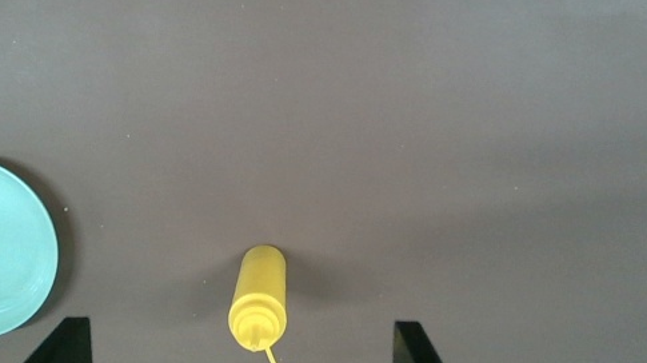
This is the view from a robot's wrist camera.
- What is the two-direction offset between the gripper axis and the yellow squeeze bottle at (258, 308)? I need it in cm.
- left by 0.5 cm, down by 10.1 cm
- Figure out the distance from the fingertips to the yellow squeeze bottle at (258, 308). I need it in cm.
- ~26.0 cm
